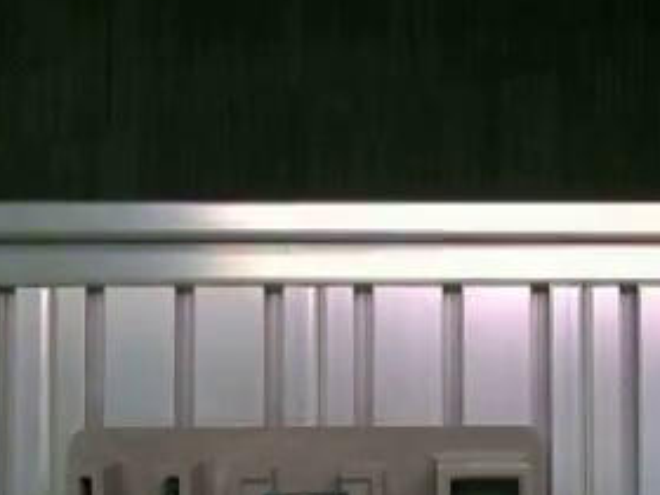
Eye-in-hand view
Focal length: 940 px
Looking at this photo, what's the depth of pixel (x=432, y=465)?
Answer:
About 15.6 inches
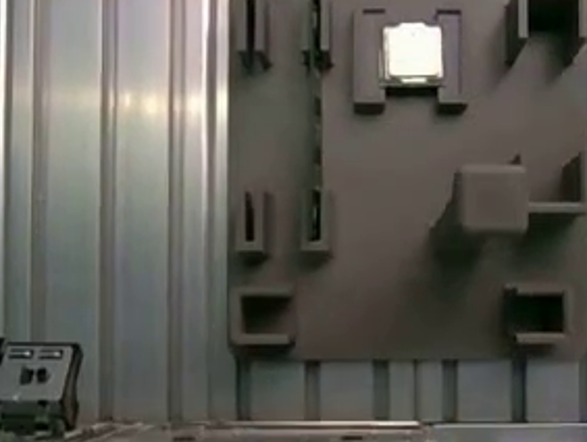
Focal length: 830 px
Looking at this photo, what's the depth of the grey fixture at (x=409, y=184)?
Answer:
About 18.5 inches
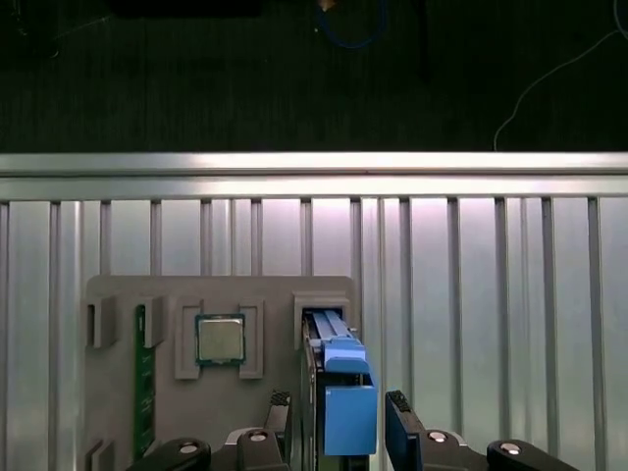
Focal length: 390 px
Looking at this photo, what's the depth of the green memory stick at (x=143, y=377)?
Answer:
About 10.8 inches
